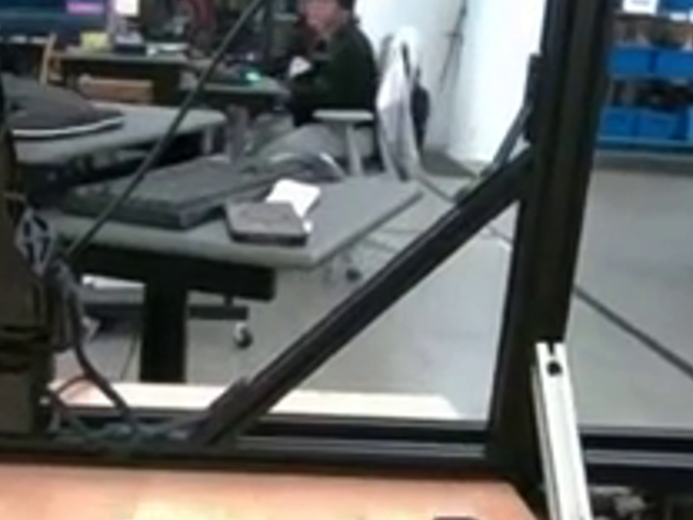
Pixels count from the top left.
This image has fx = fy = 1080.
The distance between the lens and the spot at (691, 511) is 0.82 m.
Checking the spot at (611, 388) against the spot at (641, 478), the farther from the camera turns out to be the spot at (611, 388).
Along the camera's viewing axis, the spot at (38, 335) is 0.72 m out.
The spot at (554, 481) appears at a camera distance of 0.73 m.
